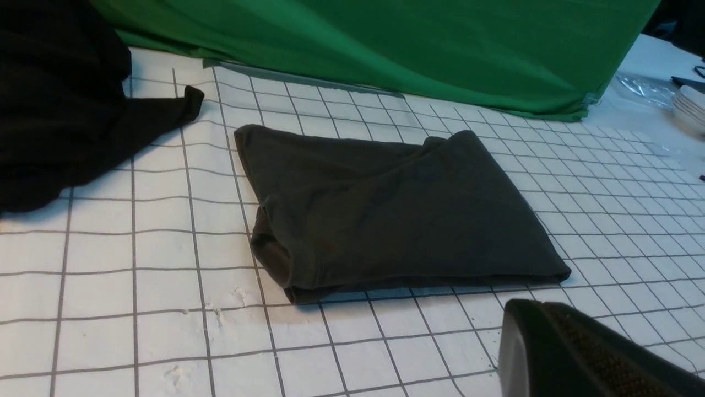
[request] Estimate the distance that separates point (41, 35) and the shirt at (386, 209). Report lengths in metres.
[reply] approx. 0.340 metres
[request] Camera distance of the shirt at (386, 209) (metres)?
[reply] approx. 0.481 metres
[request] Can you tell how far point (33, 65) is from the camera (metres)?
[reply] approx. 0.413 metres
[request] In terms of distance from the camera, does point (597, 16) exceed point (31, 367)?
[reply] yes
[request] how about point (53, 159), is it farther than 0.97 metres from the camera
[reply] no
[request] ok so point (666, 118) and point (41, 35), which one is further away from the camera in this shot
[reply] point (666, 118)
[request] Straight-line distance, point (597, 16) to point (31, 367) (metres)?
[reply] approx. 0.841 metres
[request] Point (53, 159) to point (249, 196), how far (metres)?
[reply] approx. 0.169 metres
